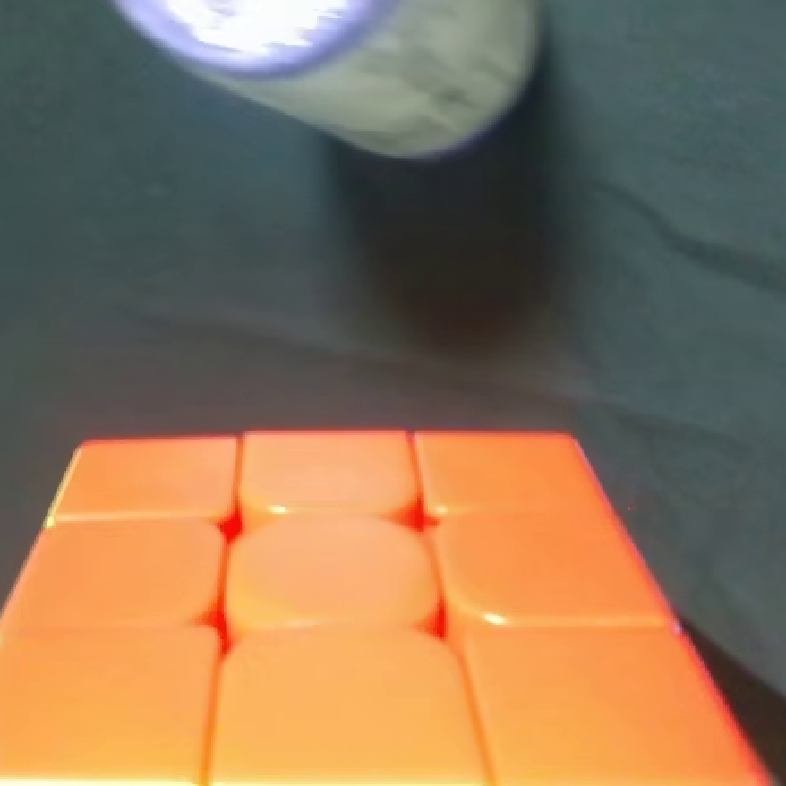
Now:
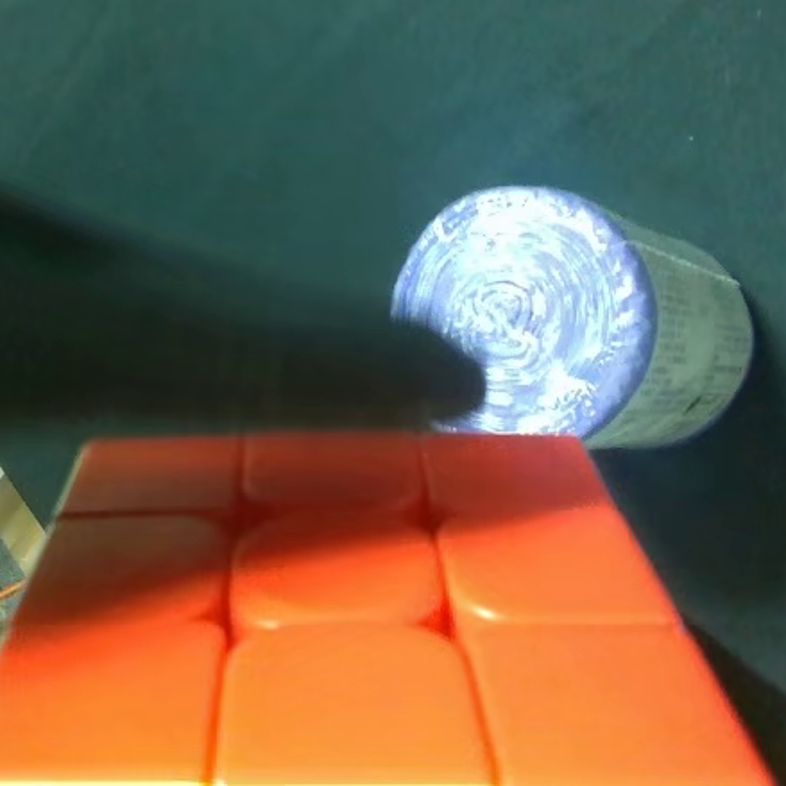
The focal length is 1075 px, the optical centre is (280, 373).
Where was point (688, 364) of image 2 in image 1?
[457, 25]
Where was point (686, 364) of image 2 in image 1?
[455, 23]
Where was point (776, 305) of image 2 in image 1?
[569, 25]
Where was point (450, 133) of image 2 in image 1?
out of view
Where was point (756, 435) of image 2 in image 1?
[502, 169]
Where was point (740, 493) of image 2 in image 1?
[467, 228]
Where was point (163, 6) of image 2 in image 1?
out of view
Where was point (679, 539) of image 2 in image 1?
[390, 266]
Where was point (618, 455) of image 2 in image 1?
[355, 161]
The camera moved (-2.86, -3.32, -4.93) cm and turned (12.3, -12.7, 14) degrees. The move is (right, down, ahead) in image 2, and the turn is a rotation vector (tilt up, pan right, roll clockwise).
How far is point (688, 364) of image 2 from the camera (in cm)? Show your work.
Same point in image 1: (457, 25)
Lens distortion: small
With the camera's turn undone = (457, 25) rotated by (-12.3, 12.7, -14) degrees = (634, 193)
Shift in y = 193 - 364 = -171 px
Pixels from centre = 193 - 373 = -180 px
Depth = (focal length · move down - pixels from centre · move ahead) / shift = (1075 · (-3.32) - (-180) · (-4.93)) / (-171) = (-3569 - 887.4) / (-171) = -4456.4 / (-171) = 26.1 cm
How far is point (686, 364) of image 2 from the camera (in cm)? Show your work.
Same point in image 1: (455, 23)
Lens distortion: small
With the camera's turn undone = (455, 23) rotated by (-12.3, 12.7, -14) degrees = (631, 191)
Shift in y = 191 - 364 = -173 px
Pixels from centre = 191 - 373 = -182 px
Depth = (focal length · move down - pixels from centre · move ahead) / shift = (1075 · (-3.32) - (-182) · (-4.93)) / (-173) = (-3569 - 897.26) / (-173) = -4466.26 / (-173) = 25.8 cm
